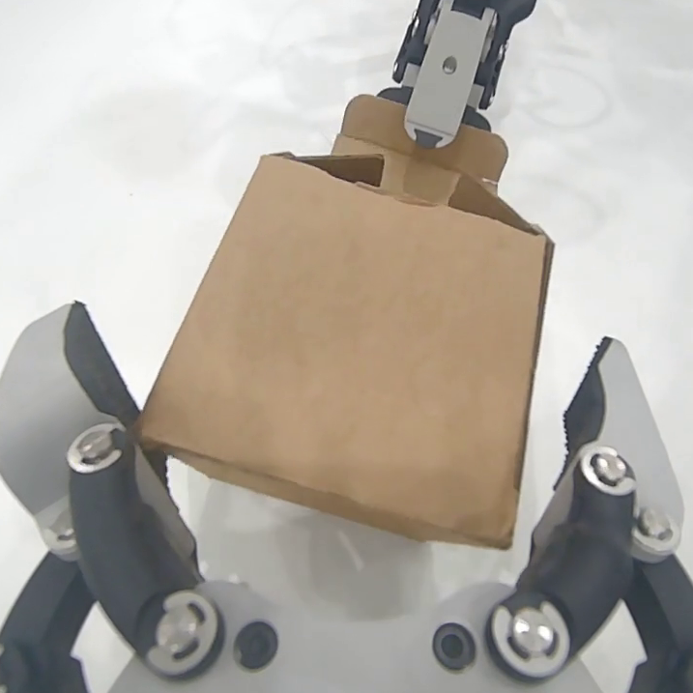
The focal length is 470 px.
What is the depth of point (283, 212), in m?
0.12
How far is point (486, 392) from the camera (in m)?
0.11
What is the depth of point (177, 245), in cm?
22.2
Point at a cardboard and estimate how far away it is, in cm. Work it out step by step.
Position in the image: (348, 363)
Opposite edges: (211, 261), (535, 361)
Size in the image = sqrt((535 - 211)**2 + (361 - 261)**2) = 339 px
Actual size ~ 8.4 cm
Depth = focal length * actual size / size in the image = 470 * 8.4 / 339 = 11.6 cm
